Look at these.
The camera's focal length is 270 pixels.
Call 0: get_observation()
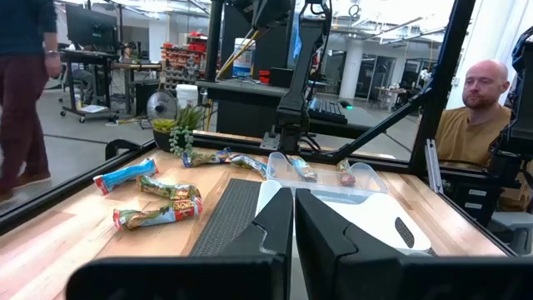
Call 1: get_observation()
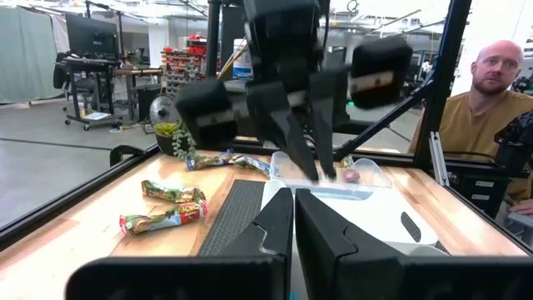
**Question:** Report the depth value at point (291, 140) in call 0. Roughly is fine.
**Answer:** 0.8 metres

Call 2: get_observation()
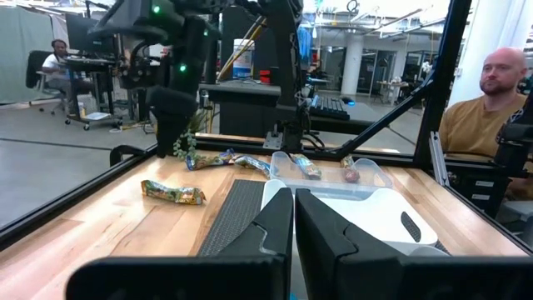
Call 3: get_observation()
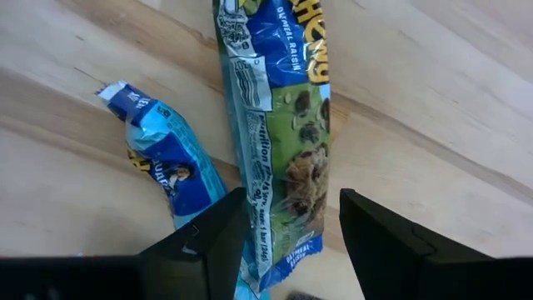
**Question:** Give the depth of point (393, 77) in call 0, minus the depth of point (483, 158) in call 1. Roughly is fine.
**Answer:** 3.4 metres

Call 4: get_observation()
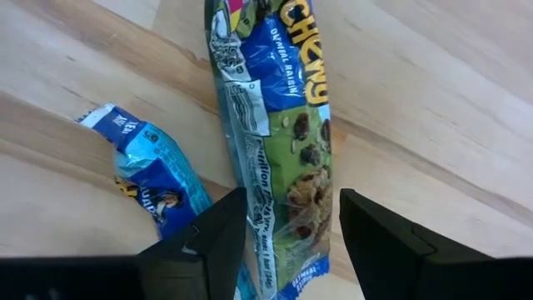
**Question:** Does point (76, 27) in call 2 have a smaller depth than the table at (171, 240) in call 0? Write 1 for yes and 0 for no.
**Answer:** 0

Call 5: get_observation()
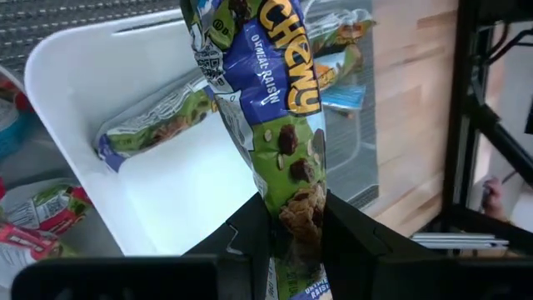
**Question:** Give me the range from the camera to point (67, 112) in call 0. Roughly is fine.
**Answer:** 3.7 metres

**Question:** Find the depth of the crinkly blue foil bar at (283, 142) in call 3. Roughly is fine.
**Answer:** 0.1 metres

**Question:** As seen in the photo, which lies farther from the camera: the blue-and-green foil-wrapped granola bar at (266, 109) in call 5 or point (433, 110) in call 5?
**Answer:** point (433, 110) in call 5

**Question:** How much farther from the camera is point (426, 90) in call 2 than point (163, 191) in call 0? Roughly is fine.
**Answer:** 0.2 metres

